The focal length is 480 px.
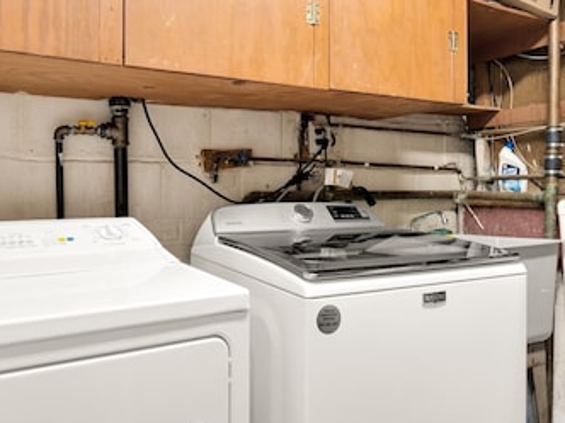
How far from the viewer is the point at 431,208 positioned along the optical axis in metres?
2.61

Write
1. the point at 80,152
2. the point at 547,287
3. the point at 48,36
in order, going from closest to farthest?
the point at 48,36, the point at 80,152, the point at 547,287

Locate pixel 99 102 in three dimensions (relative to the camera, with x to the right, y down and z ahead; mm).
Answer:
(-664, -393, 1681)

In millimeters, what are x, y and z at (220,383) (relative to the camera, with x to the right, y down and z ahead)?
(-133, 355, 1003)

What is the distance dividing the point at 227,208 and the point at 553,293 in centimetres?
151

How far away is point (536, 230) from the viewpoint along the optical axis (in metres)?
2.39

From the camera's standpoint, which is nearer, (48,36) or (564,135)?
(48,36)

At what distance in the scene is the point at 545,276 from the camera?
2.16 metres

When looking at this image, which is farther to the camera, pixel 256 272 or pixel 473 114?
pixel 473 114

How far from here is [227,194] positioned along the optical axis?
197 centimetres

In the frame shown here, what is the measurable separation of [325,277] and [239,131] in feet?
3.18

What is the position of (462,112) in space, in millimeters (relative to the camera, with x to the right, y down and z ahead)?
(880, -495, 2484)

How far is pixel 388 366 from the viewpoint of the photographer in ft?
4.18

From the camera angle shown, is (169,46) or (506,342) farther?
(506,342)

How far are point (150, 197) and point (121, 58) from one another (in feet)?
2.28

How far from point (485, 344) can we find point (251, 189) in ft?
3.40

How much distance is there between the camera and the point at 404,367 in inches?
51.1

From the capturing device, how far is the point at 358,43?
5.23ft

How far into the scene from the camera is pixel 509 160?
253 centimetres

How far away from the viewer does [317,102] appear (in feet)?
6.02

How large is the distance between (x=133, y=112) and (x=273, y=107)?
1.86ft

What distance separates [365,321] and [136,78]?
917mm

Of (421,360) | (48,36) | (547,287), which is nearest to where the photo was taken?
(48,36)
